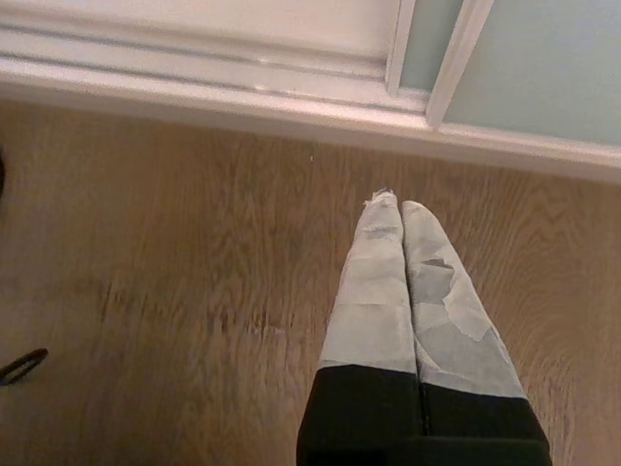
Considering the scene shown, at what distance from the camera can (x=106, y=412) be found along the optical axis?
0.644 m

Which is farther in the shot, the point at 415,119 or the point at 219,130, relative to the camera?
the point at 219,130

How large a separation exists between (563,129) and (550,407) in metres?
0.382

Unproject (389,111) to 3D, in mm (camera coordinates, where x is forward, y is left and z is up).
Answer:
(627, -109, 166)

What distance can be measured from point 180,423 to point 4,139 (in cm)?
49.5

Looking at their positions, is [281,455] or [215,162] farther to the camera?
[215,162]

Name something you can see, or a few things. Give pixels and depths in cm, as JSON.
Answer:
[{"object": "sliding door", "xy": [612, 57], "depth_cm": 42.1}]

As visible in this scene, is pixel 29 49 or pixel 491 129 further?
pixel 29 49

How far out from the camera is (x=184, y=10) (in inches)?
26.15

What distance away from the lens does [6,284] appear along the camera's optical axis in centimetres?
68.8

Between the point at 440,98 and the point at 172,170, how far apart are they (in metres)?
0.400

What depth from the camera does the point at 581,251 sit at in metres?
0.650

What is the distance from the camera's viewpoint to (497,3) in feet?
1.249

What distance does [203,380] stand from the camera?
64.4 centimetres

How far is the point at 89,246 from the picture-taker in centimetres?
69.1

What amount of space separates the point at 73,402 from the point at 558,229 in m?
0.728

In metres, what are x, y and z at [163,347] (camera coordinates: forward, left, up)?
(0.656, 0.201, -0.159)

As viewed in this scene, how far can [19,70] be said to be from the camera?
67.5cm
